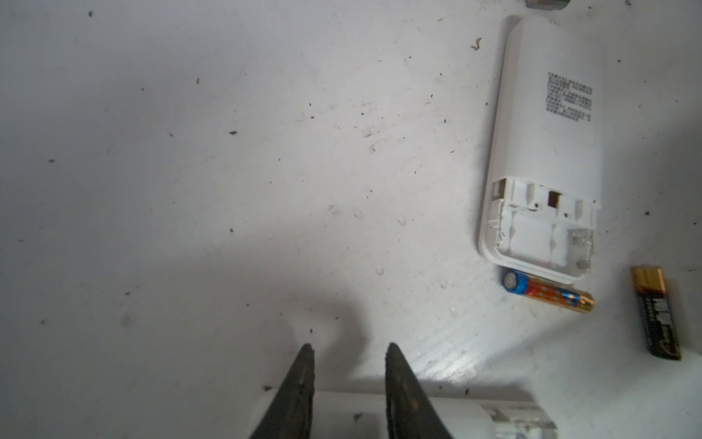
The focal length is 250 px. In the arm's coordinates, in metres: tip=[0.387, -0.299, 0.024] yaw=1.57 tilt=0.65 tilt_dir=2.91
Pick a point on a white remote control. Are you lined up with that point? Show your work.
White remote control: at (361, 414)
Going straight down, the gripper lands at: (343, 347)
Gap right in the picture: about 0.006 m
Gap up in the picture: about -0.021 m
Picture right, in the arm's axes = (cos(yaw), sin(yaw)) = (cos(1.57), sin(1.57)) = (0.001, 1.000)
Picture up, in the arm's axes = (-sin(yaw), cos(yaw)) = (-1.000, 0.001)
Move = gap right * picture right + gap up * picture up = 0.006 * (0.001, 1.000) + (-0.021) * (-1.000, 0.001) = (0.021, 0.006) m
Target = tip + move = (0.387, -0.299) + (0.021, 0.006) = (0.408, -0.293) m
Length of the move = sqrt(0.021^2 + 0.006^2) = 0.022 m
Lined up (within 0.02 m)? 0.022 >= 0.02, so no
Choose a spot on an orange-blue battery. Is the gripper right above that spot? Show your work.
Orange-blue battery: at (547, 291)
Going straight down, the gripper lands at: (343, 347)
Gap right in the picture: about 0.093 m
Gap up in the picture: about 0.020 m
Picture right, in the arm's axes = (cos(yaw), sin(yaw)) = (cos(1.57), sin(1.57)) = (0.001, 1.000)
Picture up, in the arm's axes = (-sin(yaw), cos(yaw)) = (-1.000, 0.001)
Move = gap right * picture right + gap up * picture up = 0.093 * (0.001, 1.000) + 0.020 * (-1.000, 0.001) = (-0.020, 0.093) m
Target = tip + move = (0.387, -0.299) + (-0.020, 0.093) = (0.367, -0.206) m
Length of the move = sqrt((-0.020)^2 + 0.093^2) = 0.095 m
Lined up (within 0.02 m)? 0.095 >= 0.02, so no
